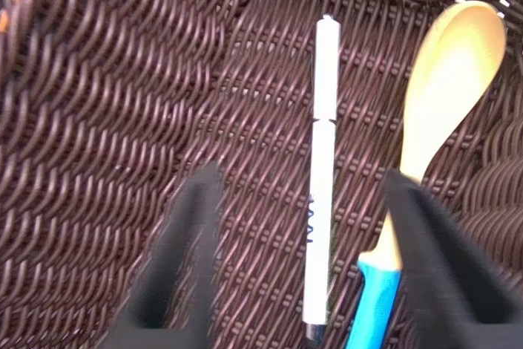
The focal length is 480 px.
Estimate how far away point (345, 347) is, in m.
0.20
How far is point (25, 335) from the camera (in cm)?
19.8
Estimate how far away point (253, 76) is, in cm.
22.7
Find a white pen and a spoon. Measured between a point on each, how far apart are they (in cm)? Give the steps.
White pen: pixel (322, 174), depth ≈ 20.4 cm
Spoon: pixel (429, 145), depth ≈ 18.8 cm
Offset in the image plane ≈ 4.2 cm
Depth offset = 20.4 − 18.8 = 1.6 cm
Total distance = √(offset in the image plane² + depth offset²) = √(4.2² + 1.6²) = 4.5 cm
